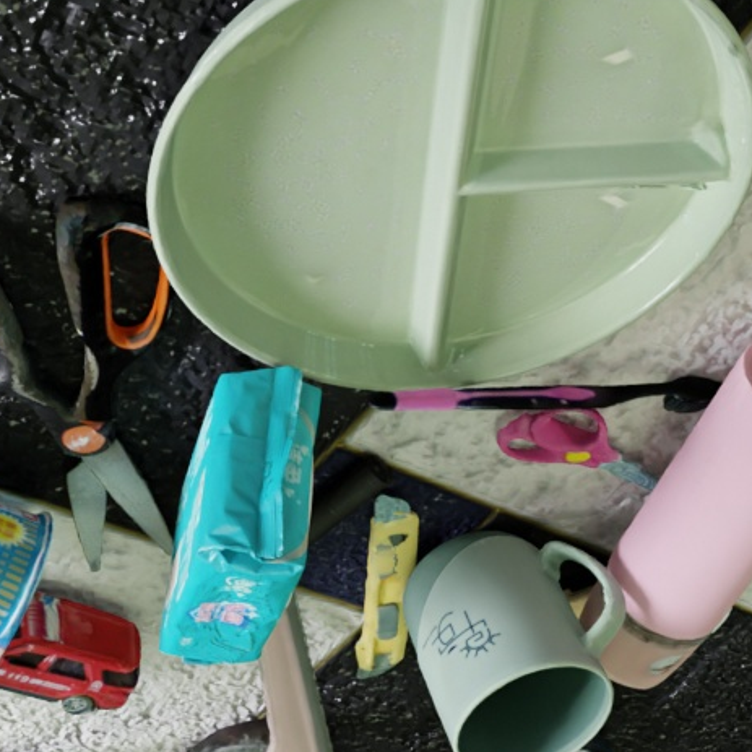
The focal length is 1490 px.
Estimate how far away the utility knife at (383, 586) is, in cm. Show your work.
Edges: (399, 498), (376, 675)
Actual span across the line of sight ≈ 9.6 cm
Apparent span = √((399 - 376)² + (675 - 498)²) = 178 px
Depth = focal length · actual span / apparent span = 1490 · 9.6 / 178 = 80.4 cm
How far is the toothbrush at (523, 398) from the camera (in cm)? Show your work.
Edges: (368, 395), (715, 393)
Actual span across the line of sight ≈ 15.6 cm
Apparent span = √((715 - 368)² + (395 - 393)²) = 347 px
Depth = focal length · actual span / apparent span = 1490 · 15.6 / 347 = 67.0 cm
